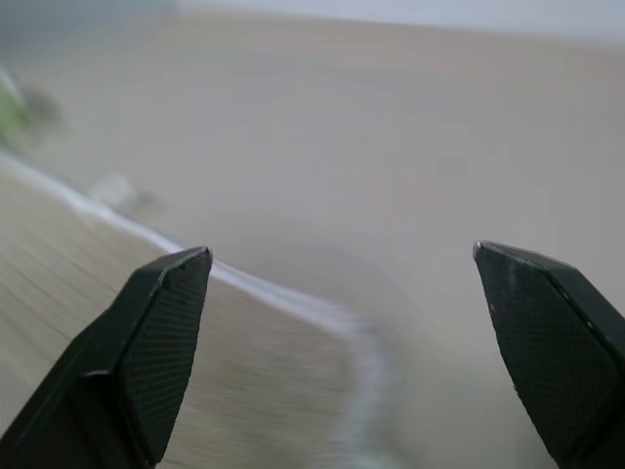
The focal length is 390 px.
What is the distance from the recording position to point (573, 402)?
65mm

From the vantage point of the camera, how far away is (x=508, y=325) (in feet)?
0.28

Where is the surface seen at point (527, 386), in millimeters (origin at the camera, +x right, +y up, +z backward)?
(45, -32, -79)

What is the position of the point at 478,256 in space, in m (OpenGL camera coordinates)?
(0.045, -0.006, -0.102)

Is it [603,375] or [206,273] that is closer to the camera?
[603,375]

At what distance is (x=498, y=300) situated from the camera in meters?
0.09

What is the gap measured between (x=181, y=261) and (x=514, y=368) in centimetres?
7.7

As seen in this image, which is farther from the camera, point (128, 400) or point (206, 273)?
point (206, 273)

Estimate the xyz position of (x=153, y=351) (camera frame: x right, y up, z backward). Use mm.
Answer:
(-27, -21, -67)

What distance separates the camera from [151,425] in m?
0.07

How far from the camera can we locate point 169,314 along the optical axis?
74mm

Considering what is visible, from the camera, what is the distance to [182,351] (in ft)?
0.27

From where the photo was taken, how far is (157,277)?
0.07m

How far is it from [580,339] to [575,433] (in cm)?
1.6

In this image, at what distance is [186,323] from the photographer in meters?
0.08

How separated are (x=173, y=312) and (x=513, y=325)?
0.237 feet

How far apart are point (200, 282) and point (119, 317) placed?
0.108 ft

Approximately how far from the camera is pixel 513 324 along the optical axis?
0.08 m

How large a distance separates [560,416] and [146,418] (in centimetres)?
7.2
